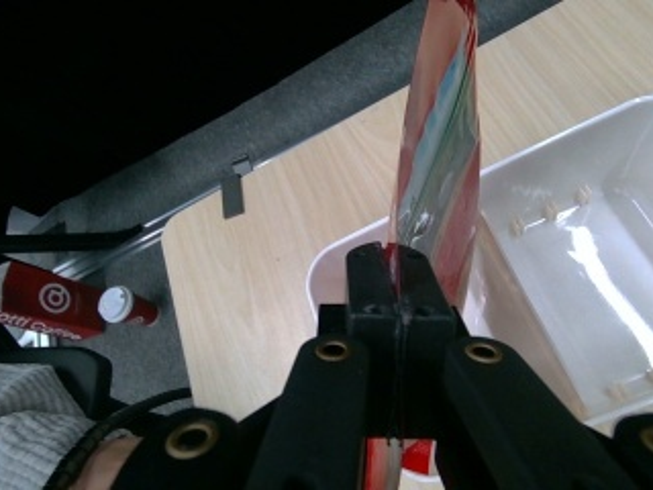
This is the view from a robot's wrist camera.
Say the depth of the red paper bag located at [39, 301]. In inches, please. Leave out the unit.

44.3

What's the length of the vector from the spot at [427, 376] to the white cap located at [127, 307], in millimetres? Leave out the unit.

1165

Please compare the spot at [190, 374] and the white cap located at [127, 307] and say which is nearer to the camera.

spot at [190, 374]

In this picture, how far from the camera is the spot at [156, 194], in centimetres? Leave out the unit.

133.7

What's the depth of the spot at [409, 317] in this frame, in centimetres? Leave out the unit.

7.7

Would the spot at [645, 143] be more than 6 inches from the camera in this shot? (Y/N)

Y.

